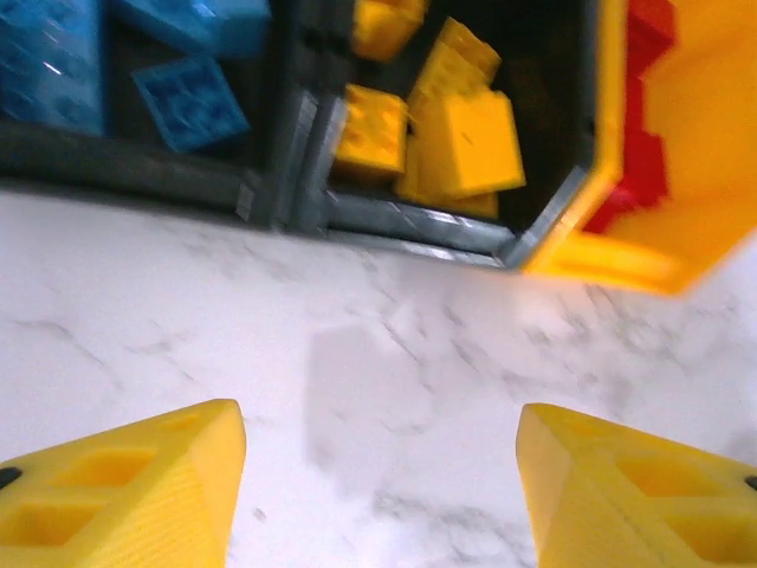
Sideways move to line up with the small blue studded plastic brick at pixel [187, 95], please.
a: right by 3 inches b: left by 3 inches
b

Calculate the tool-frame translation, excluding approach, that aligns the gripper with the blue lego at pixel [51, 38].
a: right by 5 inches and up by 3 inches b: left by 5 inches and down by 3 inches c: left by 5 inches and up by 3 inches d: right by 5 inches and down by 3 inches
c

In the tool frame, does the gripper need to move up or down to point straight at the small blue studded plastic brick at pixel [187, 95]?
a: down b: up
b

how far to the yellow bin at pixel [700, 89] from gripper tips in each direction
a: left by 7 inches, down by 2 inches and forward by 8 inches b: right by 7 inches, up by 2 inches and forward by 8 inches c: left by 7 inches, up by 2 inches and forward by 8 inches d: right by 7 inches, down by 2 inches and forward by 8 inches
b

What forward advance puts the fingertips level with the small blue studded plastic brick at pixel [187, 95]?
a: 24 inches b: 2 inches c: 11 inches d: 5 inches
d

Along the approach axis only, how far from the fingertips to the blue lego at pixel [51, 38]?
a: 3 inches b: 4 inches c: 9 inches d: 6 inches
b

